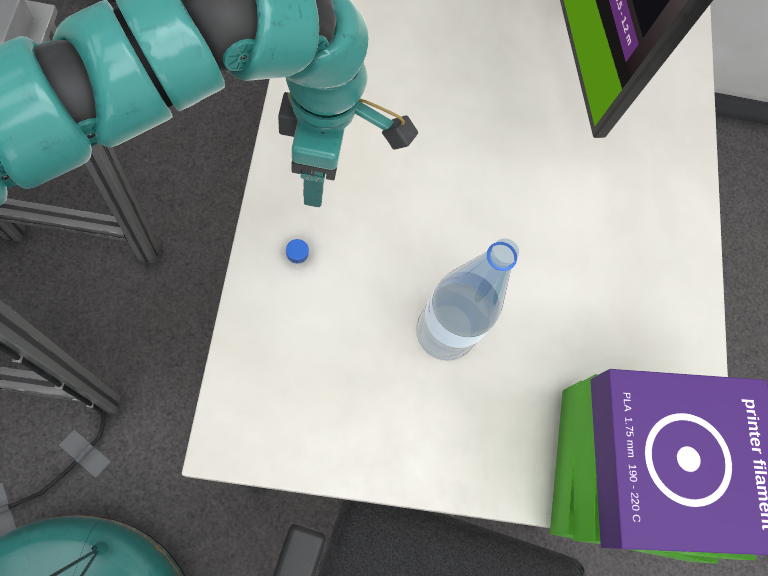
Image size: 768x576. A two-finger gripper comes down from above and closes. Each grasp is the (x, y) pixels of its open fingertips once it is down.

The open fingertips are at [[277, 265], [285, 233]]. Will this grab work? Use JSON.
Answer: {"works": false, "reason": "slips"}

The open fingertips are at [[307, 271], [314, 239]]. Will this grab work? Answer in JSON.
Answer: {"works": false, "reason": "slips"}

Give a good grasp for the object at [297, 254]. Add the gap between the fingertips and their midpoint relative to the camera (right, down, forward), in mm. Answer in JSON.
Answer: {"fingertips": [[279, 252], [315, 253]], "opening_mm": 54, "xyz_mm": [-134, -54, 1071]}

